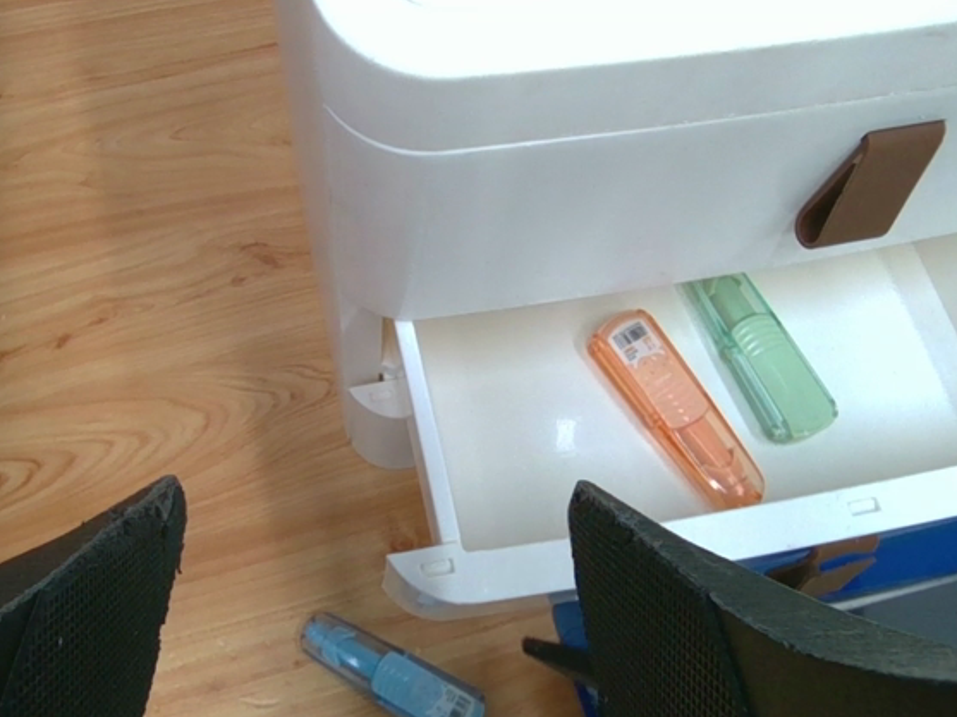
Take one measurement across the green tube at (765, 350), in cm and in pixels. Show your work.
Real span ≈ 2.6 cm
Edge pixels: (730, 371), (791, 336)
Span in pixels = √((791 - 730)² + (371 - 336)²) = 70 px
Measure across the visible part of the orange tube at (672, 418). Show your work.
Real span ≈ 2.6 cm
Edge pixels: (651, 435), (707, 392)
Span in pixels = √((707 - 651)² + (435 - 392)²) = 71 px
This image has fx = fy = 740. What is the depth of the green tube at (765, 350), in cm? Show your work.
Depth = focal length · real span / span in pixels = 740 · 2.6 / 70 = 27.5 cm
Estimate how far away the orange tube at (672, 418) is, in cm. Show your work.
Depth = focal length · real span / span in pixels = 740 · 2.6 / 71 = 27.1 cm
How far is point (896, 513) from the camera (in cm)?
20.5
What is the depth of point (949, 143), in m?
0.184
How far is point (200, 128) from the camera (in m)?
0.436
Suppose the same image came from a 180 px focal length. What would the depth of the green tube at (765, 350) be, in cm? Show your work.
Depth = focal length · real span / span in pixels = 180 · 2.6 / 70 = 6.7 cm
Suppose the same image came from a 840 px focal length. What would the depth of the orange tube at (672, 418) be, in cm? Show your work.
Depth = focal length · real span / span in pixels = 840 · 2.6 / 71 = 30.8 cm
